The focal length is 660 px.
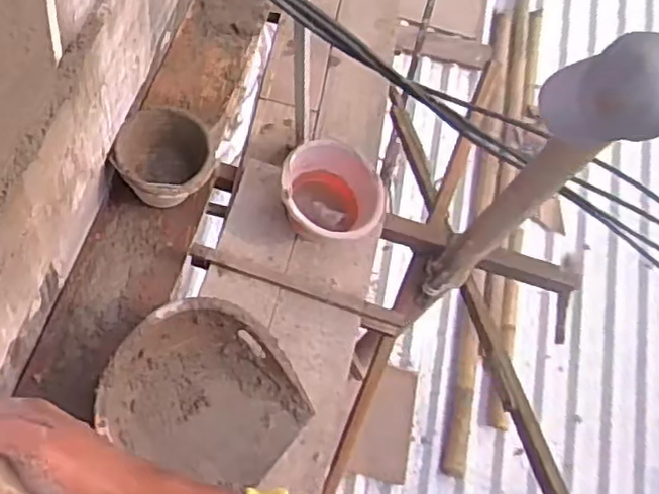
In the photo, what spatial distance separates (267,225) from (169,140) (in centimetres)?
35.0

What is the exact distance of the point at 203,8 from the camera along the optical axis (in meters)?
2.01

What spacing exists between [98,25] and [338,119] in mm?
1000

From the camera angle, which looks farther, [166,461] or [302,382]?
[302,382]

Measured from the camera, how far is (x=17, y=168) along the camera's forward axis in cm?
90.8

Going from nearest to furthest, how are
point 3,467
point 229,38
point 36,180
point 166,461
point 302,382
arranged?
point 3,467
point 36,180
point 166,461
point 302,382
point 229,38

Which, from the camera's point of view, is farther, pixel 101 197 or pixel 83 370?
pixel 101 197

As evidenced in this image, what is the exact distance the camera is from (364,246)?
1754 mm

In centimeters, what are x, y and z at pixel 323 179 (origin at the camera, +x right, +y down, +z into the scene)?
(-2.2, -17.2, 168.4)

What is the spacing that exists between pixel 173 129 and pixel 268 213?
1.112 feet

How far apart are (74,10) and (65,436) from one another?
805mm

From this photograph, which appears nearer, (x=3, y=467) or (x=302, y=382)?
(x=3, y=467)

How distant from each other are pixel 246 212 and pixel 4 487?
1.34 meters

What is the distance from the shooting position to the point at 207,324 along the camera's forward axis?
1.50 meters

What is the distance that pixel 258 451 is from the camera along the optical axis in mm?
1507

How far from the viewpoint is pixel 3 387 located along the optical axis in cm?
133.9

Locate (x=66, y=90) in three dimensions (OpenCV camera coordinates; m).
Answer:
(-0.427, -0.255, 0.993)

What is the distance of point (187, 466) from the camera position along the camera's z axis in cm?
145.4

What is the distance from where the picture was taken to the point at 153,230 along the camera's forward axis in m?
1.69

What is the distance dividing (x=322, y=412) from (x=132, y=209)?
69.9 centimetres

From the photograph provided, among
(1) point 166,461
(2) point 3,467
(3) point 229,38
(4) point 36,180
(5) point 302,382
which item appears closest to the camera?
(2) point 3,467

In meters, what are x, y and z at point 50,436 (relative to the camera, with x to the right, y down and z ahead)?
(-0.181, 0.124, 0.413)

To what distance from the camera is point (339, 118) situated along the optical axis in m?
1.98
